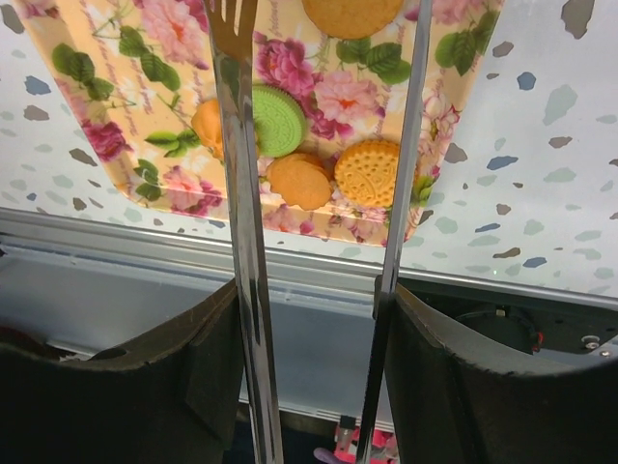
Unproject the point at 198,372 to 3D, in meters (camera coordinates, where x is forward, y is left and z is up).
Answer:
(0.080, 0.025, -0.028)

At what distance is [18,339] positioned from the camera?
26.38 inches

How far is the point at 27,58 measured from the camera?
21.8 cm

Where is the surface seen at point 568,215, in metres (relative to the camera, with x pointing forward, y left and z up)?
(0.235, -0.157, 0.014)

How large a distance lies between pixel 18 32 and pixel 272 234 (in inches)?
7.79

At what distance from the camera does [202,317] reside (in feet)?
0.32

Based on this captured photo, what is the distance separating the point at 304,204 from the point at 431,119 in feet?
0.30

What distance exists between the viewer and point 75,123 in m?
0.25

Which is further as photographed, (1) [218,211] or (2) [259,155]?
(1) [218,211]

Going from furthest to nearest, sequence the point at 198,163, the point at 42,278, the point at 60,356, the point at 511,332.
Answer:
the point at 60,356
the point at 42,278
the point at 511,332
the point at 198,163

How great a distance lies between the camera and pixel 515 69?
6.76 inches

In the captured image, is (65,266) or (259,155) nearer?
(259,155)

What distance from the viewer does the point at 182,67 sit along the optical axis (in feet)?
0.65

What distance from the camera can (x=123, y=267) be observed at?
40.0cm

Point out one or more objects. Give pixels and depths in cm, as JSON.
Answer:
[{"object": "green cookie", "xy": [278, 120], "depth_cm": 20.2}]

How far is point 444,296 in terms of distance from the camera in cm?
31.7
